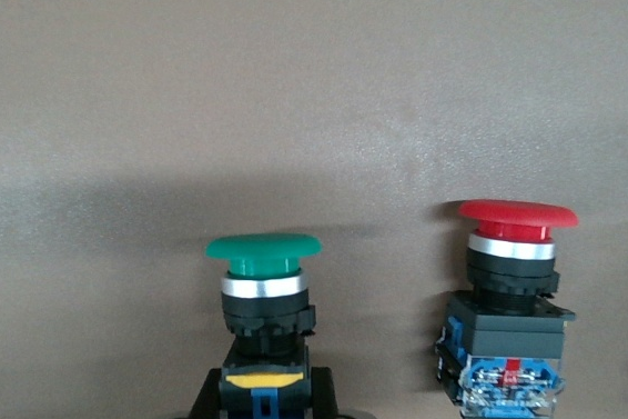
Poking the green cap at (259,256) so it drifts toward the red button at (513,221): right or left side, as the camera sees it?
(A) right
(B) left
Answer:
B
If the image's left-right axis were kept as is, which side of the green cap at (259,256) would the red button at (513,221) be on: right or left?
(A) left
(B) right
Answer:
B
